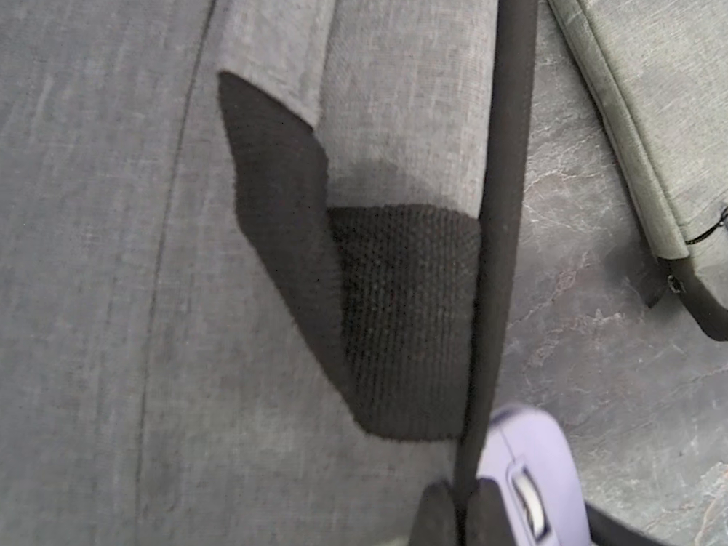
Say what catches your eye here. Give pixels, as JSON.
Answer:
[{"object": "mouse", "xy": [537, 485]}]

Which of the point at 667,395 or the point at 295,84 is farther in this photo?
the point at 667,395

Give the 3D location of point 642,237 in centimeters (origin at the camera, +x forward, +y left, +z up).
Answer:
(26.1, -16.2, 1.9)

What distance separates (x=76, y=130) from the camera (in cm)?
10.2

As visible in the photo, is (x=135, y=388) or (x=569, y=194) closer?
(x=135, y=388)

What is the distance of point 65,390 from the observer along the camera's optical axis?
10.5cm

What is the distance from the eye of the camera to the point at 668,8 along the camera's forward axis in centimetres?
19.9

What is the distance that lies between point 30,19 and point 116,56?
0.019 m

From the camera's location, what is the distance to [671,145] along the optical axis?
0.682ft

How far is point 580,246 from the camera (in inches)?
10.00

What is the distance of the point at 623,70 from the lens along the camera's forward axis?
0.201 meters

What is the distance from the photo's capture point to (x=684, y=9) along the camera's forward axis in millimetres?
200

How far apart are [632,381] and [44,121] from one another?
292mm

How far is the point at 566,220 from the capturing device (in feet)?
0.822

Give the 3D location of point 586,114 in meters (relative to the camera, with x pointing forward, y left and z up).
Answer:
(0.244, -0.121, 0.080)

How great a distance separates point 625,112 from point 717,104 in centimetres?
5.0

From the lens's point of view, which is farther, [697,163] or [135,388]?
[697,163]

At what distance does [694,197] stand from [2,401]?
0.258m
